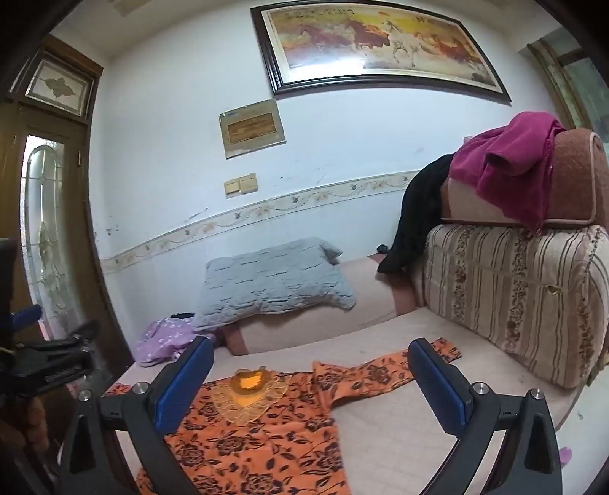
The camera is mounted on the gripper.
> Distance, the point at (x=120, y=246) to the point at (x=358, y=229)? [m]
roughly 1.385 m
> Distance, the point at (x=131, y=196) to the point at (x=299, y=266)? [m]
roughly 1.070 m
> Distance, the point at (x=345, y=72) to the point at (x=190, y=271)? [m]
roughly 1.484 m
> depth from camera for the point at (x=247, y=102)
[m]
roughly 1.021 m
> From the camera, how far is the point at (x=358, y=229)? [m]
roughly 1.183 m
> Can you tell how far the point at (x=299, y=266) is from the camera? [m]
roughly 0.944 m
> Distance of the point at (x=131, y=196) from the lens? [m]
roughly 1.018 m
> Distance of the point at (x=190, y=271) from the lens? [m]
roughly 1.117 m
